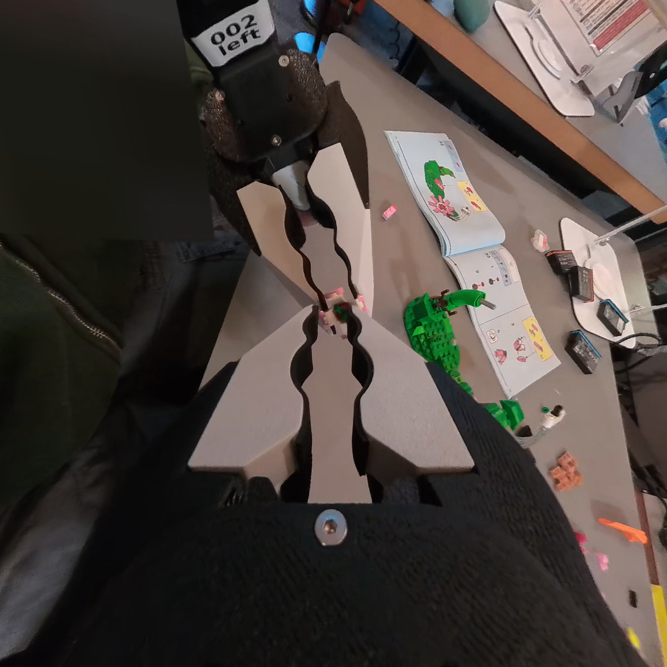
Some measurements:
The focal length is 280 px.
(1) Along the camera's viewing axis, how much farther is the green stem at 433,332 than the flower at 337,312?
(a) 72 mm (b) 335 mm (c) 723 mm (d) 155 mm
Solution: d
(2) camera distance: the open booklet at 469,231 less than the spot at pixel 146,308?
(a) Yes (b) No
Solution: b
(3) How do the tabletop at 415,252 and the spot at pixel 315,490 compare, which is closer to the camera?
(a) the tabletop at 415,252 (b) the spot at pixel 315,490
Solution: b
(4) which is nearer, the pink brick at 389,212 or the spot at pixel 98,433
(a) the pink brick at 389,212 (b) the spot at pixel 98,433
Solution: b
(5) What margin of depth does the spot at pixel 380,142 have over the spot at pixel 20,253?
(a) 393 mm (b) 676 mm (c) 133 mm (d) 229 mm
Solution: d
(6) At what distance from the camera does the spot at pixel 583,436 appear?
(a) 212 mm (b) 675 mm (c) 378 mm
Solution: c
(7) From this vantage point, how far off is the spot at pixel 452,141?
(a) 446 mm (b) 837 mm (c) 1569 mm
Solution: a
(8) Kindly provide the distance between the green stem at 433,332 and the spot at pixel 583,436.
(a) 276 mm (b) 129 mm
Solution: a
